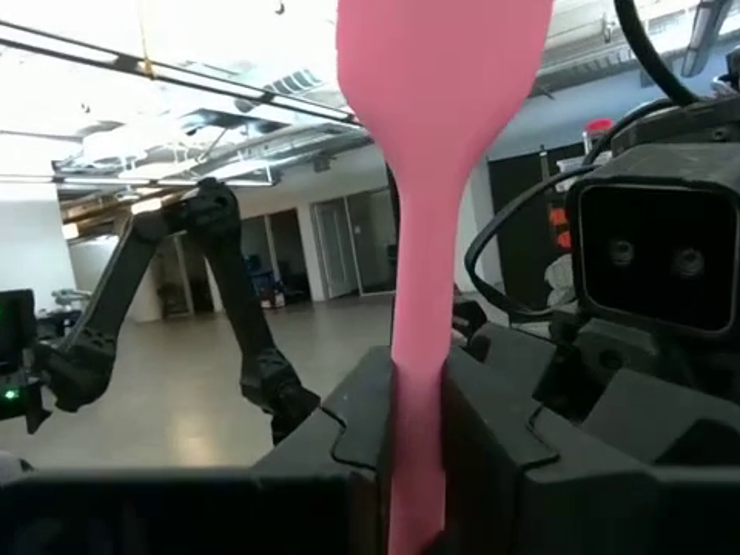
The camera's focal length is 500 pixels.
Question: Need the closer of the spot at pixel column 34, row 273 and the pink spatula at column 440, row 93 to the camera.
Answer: The pink spatula at column 440, row 93 is nearer the lens.

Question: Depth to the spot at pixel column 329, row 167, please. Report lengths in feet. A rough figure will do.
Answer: About 19 feet from the camera.

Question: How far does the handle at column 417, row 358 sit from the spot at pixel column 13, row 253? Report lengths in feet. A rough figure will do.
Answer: My estimate is 21 feet.

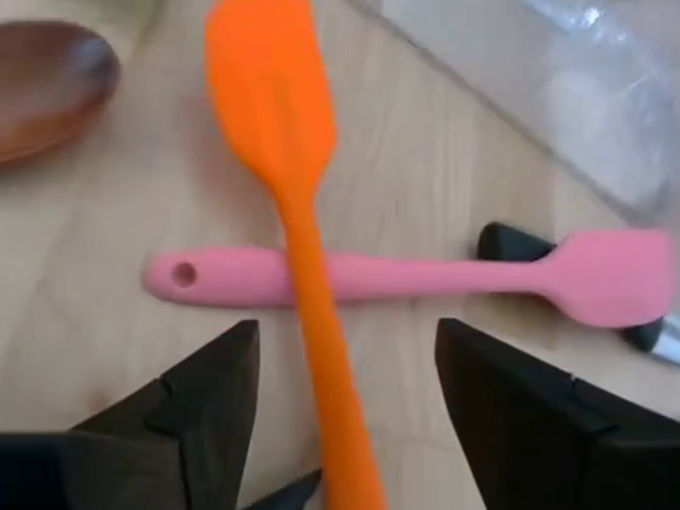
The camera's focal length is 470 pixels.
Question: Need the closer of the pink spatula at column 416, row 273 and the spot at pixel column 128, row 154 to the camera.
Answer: The spot at pixel column 128, row 154 is nearer the lens.

